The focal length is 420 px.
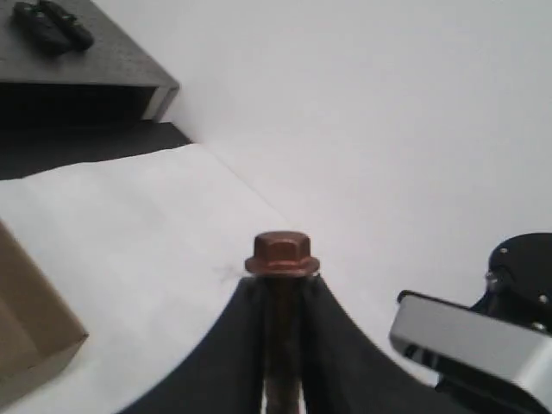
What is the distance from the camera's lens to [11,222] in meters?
0.402

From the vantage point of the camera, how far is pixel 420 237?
0.647m

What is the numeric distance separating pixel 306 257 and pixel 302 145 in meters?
0.579

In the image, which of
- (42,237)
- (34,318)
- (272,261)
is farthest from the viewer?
(42,237)

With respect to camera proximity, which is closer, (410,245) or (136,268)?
(136,268)

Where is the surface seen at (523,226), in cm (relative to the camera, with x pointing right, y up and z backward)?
(33.9, -5.2, -59.0)

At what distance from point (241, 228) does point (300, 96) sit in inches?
8.96

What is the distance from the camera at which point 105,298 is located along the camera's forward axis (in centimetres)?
40.4

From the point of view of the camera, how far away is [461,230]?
62.2 centimetres

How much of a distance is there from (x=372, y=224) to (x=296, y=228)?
0.418 ft

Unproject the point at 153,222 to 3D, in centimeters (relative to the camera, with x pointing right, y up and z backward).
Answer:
(-15.2, -4.2, -52.5)

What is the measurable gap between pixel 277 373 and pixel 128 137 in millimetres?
593

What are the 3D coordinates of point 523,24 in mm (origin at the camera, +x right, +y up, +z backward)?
(311, 208, -543)

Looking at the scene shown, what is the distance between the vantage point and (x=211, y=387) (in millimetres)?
67

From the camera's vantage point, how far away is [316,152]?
0.679 m

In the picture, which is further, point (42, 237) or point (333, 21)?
point (333, 21)

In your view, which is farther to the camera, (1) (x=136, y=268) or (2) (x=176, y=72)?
(2) (x=176, y=72)

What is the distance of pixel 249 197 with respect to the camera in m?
0.731

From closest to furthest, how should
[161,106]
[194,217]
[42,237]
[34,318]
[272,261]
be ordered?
[272,261] < [34,318] < [42,237] < [194,217] < [161,106]

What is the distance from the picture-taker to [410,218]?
648mm

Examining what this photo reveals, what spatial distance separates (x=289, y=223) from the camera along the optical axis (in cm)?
72.3

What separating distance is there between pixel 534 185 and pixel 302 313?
58.7 centimetres

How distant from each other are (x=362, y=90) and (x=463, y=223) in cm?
24.2
